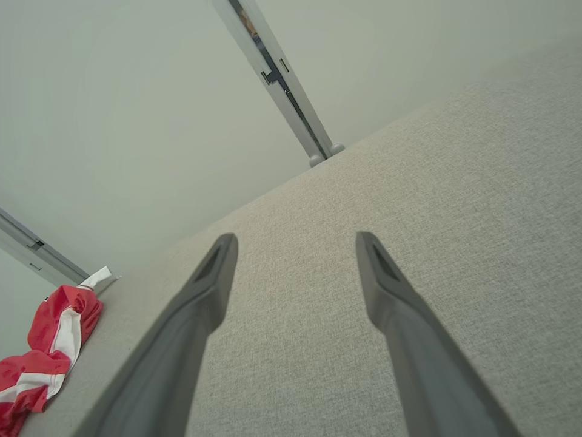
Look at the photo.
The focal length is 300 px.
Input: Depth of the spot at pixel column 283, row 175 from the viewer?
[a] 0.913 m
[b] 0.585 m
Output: a
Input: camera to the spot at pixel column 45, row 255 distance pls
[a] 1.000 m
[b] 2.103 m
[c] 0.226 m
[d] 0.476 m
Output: a
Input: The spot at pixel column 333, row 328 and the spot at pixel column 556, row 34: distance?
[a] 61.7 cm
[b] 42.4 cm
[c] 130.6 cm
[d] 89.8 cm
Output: d
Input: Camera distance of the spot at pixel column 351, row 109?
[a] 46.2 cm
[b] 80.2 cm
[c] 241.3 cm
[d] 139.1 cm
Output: b
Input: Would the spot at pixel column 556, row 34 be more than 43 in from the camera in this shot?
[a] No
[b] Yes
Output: a
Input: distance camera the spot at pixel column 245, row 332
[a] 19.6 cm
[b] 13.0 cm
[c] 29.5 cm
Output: c
